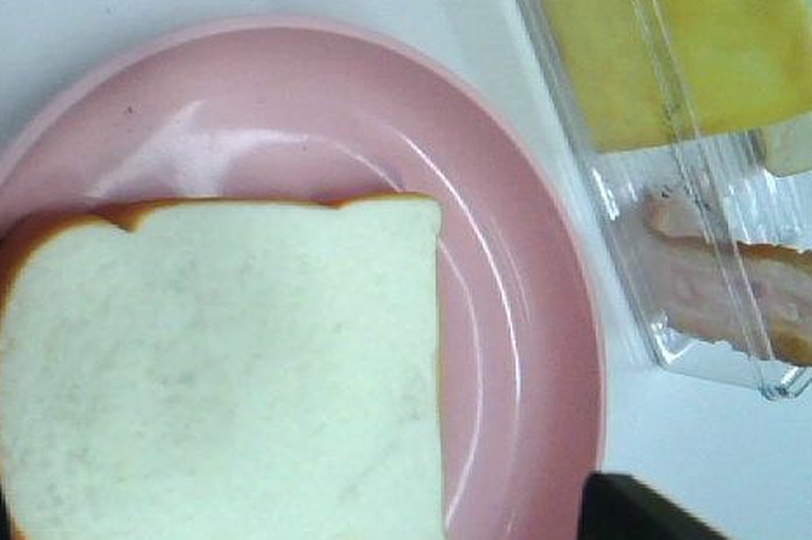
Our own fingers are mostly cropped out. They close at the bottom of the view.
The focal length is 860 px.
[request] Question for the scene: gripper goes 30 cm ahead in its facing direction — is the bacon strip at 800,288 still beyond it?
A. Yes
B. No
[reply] B
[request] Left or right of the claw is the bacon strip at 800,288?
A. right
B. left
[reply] A
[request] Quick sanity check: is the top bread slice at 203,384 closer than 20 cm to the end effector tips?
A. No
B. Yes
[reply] B
